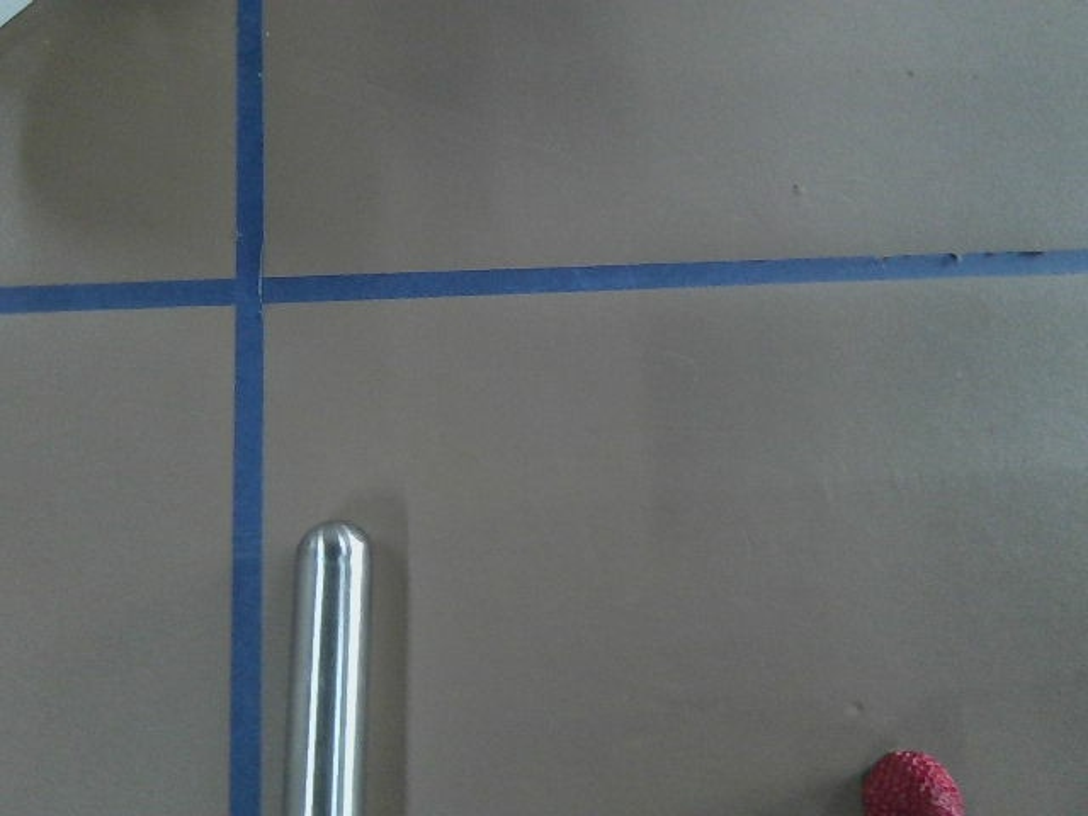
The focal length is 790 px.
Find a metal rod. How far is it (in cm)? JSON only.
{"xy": [327, 721], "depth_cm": 24.7}
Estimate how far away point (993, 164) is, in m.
0.31
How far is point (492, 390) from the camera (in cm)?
28.0
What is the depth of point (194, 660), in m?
0.26
